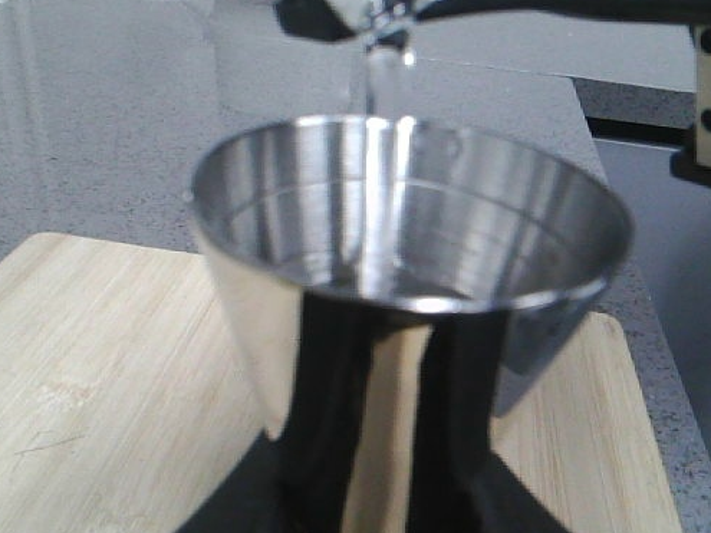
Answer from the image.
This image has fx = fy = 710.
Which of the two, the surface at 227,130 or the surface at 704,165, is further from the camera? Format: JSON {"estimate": "surface at 227,130"}
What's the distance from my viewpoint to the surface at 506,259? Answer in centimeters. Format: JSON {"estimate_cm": 9.3}
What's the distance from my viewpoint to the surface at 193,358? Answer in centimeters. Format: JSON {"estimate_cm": 27.8}
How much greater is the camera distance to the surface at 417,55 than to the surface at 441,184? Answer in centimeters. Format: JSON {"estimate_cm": 64.6}
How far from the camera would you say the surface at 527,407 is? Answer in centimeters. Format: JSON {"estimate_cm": 27.0}
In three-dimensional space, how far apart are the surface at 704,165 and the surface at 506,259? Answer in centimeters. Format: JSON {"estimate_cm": 6.6}
